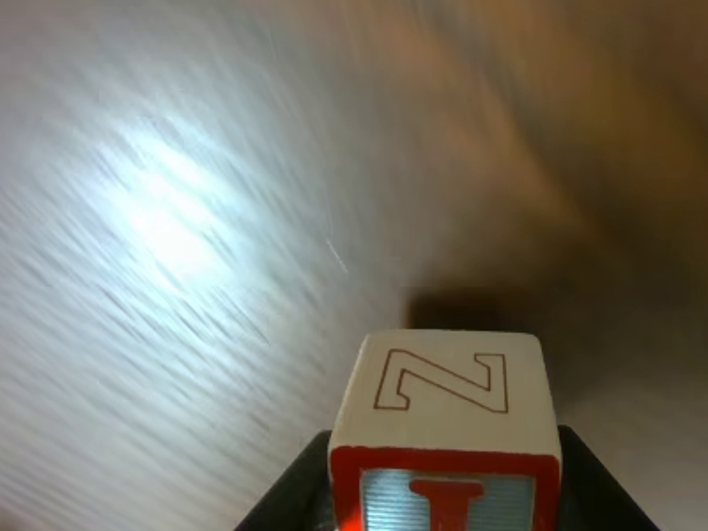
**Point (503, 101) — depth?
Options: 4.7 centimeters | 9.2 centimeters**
9.2 centimeters

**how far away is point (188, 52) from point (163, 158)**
1.9 centimeters

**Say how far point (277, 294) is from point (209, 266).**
1.4 centimeters

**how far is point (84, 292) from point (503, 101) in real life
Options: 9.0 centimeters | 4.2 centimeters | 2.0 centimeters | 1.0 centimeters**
9.0 centimeters

